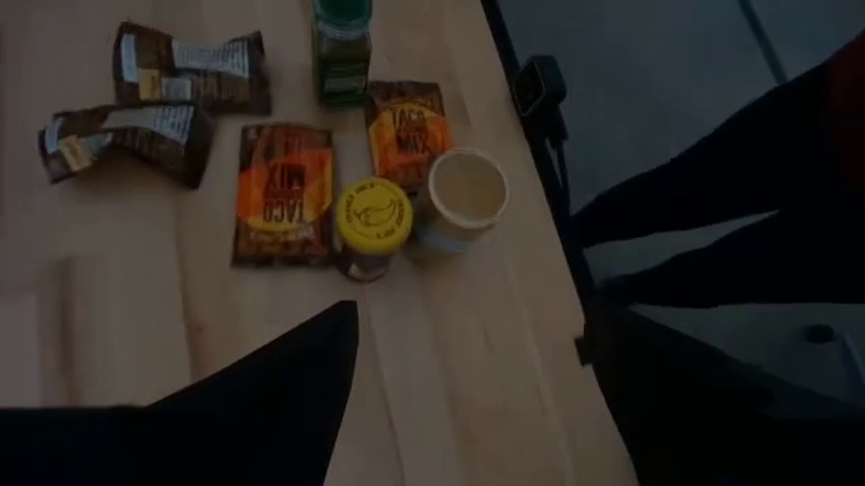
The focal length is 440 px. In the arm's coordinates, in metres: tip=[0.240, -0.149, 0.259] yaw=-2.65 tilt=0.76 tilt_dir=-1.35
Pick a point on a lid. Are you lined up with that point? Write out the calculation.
Lid: at (373, 207)
Going straight down, the gripper lands at: (368, 388)
Error right in the picture ~ -0.014 m
Error up in the picture ~ 0.103 m
Picture right, in the arm's axes = (cos(yaw), sin(yaw)) = (cos(-2.65), sin(-2.65)) = (-0.882, -0.472)
Picture up, in the arm's axes = (-sin(yaw), cos(yaw)) = (0.472, -0.882)
Move = error right * picture right + error up * picture up = -0.014 * (-0.882, -0.472) + 0.103 * (0.472, -0.882) = (0.061, -0.084) m
Goal = tip + move = (0.240, -0.149) + (0.061, -0.084) = (0.301, -0.233) m
Length of the move = sqrt(0.061**2 + (-0.084)**2) = 0.104 m
Lined up (within 0.02 m)? 0.104 >= 0.02, so no
